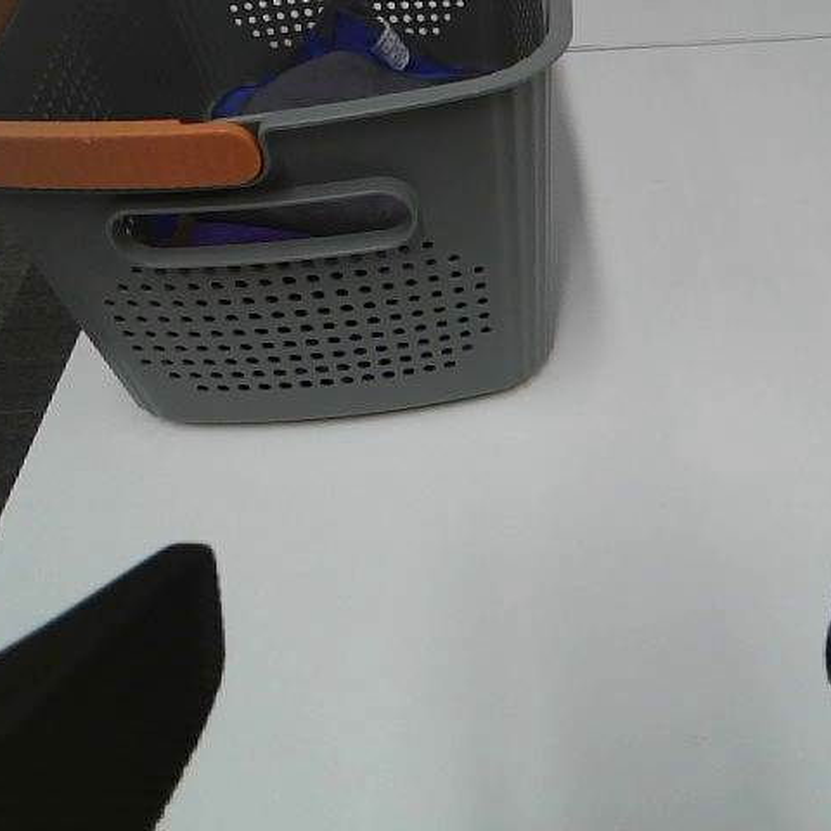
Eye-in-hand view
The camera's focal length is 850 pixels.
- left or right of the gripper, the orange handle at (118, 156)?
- Left
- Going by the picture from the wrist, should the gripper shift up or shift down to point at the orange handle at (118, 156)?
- Up
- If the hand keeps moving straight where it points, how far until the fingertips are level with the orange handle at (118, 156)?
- 8.0 inches
